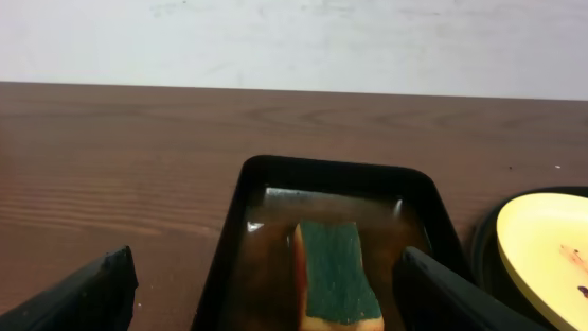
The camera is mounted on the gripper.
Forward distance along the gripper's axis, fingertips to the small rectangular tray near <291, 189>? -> 238 millimeters
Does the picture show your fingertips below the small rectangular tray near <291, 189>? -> yes
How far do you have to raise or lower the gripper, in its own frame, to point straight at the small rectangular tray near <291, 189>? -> down 135 millimeters
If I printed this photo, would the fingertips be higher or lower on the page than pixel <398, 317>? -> higher
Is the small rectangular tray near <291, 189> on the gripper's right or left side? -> right
